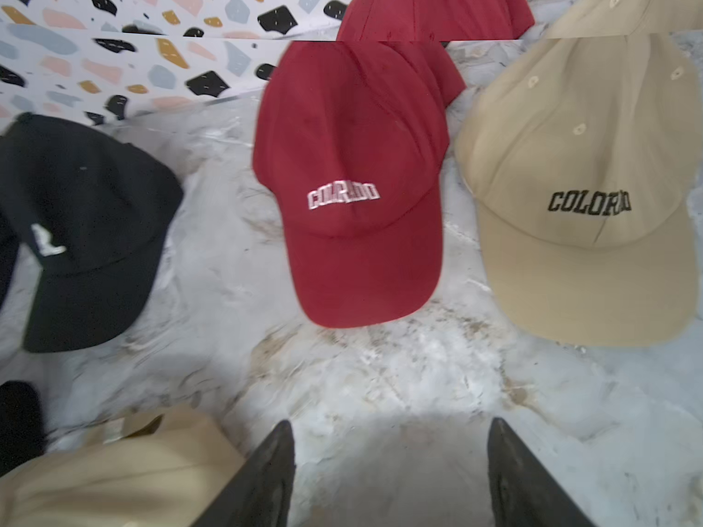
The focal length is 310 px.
### Would it be wrong to say the gripper is to the right of the tan cap located at 581,137 in the wrist camera image?
yes

### If the tan cap located at 581,137 should be pushed toward the black cap located at 88,196, do the fingers go on its right or left side in the camera image?
right

### A list of the two items meant to run from right to left was accidentally written left to right. Which item heads that mistaken list, the black cap located at 88,196 or the red cap located at 353,138?
the black cap

